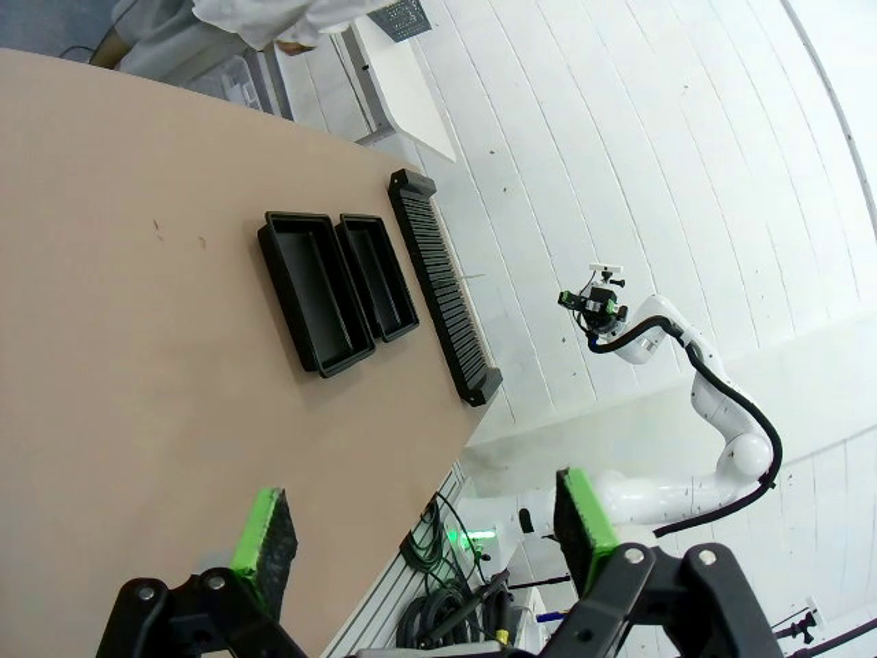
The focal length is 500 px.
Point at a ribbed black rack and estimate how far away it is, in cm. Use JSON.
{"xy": [476, 380], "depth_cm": 97.1}
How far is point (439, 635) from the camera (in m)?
0.781
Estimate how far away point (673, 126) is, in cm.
175.7
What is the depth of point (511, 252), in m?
2.051
